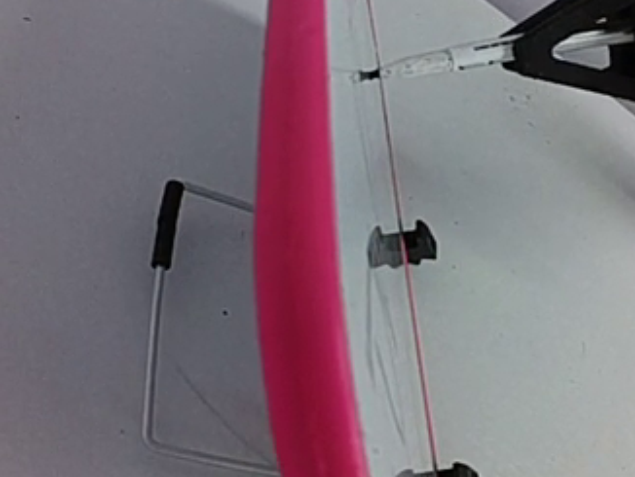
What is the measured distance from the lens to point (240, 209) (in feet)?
1.33

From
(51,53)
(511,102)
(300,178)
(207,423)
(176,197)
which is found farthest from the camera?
(511,102)

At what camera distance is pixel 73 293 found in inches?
13.06

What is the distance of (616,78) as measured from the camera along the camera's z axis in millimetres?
248

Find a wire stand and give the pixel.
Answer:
(154,343)

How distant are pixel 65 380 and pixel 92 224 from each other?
0.310 ft

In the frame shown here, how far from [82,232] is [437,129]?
300mm

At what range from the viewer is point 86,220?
14.19 inches

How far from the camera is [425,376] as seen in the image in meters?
0.38

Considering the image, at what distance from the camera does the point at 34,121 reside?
38.6cm

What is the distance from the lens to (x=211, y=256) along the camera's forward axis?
378 millimetres

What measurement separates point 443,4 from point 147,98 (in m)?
0.38

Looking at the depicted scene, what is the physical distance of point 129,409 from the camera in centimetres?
30.7

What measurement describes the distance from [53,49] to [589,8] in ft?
1.15

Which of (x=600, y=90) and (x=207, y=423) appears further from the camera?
(x=207, y=423)

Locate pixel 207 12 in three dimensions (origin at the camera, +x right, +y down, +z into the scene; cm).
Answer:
(-9.3, -18.0, 51.3)

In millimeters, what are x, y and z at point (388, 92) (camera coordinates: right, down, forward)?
(58, -120, 535)

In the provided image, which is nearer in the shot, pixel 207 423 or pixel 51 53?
pixel 207 423
